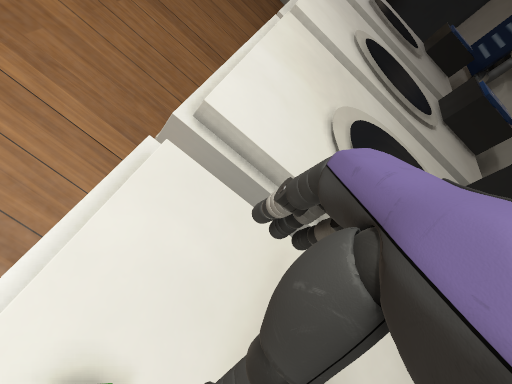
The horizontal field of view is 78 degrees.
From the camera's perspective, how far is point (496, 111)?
1.55 metres

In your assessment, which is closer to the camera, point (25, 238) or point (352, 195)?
point (352, 195)

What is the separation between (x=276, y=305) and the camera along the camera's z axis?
9.0cm

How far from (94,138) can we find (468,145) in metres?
1.89

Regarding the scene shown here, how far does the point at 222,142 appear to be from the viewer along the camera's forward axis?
642 mm

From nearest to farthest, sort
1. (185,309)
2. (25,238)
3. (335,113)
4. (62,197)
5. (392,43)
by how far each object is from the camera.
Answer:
(185,309) < (335,113) < (25,238) < (62,197) < (392,43)

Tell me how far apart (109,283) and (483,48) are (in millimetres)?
3328

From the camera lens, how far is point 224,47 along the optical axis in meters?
2.49

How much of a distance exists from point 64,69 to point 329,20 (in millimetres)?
1247

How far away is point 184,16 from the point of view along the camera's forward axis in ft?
7.74

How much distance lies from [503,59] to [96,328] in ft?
10.35

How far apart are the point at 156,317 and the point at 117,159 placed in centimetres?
125.1

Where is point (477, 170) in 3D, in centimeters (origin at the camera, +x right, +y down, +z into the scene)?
(113.9, -11.1, 163.0)

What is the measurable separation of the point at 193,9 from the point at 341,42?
66.09 inches

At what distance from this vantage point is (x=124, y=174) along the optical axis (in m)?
0.48

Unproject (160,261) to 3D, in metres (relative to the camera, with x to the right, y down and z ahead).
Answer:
(-0.118, 0.086, 0.392)

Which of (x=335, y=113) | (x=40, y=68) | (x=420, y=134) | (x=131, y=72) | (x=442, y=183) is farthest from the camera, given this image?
(x=131, y=72)

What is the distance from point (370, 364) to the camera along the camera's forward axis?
522mm

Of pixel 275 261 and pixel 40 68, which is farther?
pixel 40 68

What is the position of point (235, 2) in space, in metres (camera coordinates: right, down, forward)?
(-0.194, -1.791, 2.997)

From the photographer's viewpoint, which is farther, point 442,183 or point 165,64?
point 165,64

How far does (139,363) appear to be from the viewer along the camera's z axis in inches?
12.87

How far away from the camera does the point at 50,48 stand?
1.53 metres
